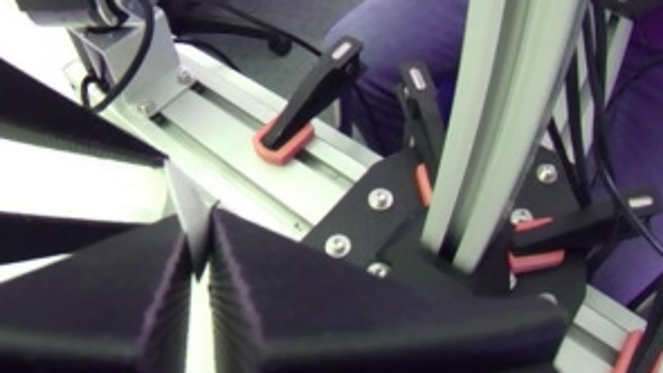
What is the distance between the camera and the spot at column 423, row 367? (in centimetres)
4.6
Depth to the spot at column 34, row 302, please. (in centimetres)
4.6
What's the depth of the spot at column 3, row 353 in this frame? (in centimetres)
3.5
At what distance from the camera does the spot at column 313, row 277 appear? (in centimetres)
6.9
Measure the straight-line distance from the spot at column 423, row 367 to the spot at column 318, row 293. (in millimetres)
20
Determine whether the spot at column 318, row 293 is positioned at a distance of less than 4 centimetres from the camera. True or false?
False
